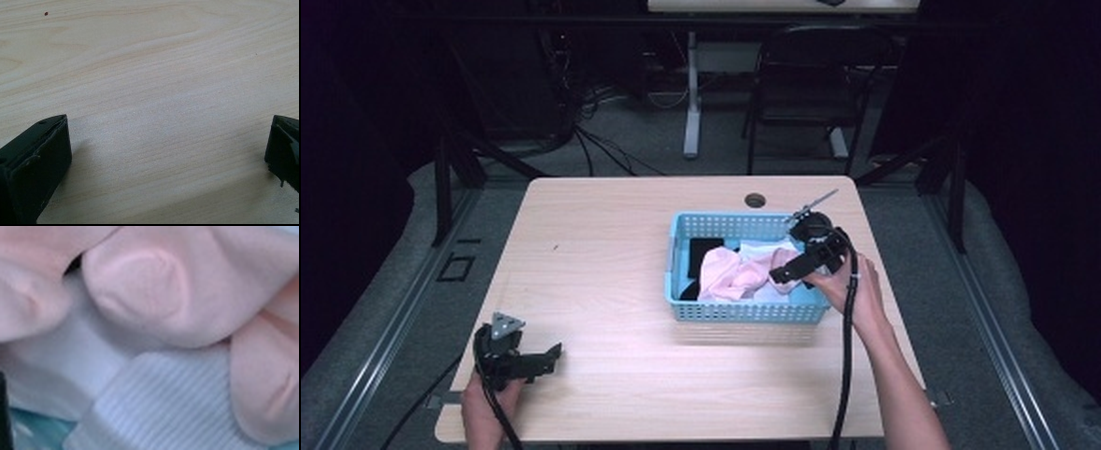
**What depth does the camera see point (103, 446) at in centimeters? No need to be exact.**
20 cm

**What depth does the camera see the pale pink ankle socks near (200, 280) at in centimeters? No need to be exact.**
18 cm

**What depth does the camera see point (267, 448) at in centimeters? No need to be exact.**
20 cm

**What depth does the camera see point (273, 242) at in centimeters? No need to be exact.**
17 cm

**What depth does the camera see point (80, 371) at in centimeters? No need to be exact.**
22 cm

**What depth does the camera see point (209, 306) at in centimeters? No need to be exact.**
18 cm

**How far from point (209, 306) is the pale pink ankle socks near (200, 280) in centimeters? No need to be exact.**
1 cm

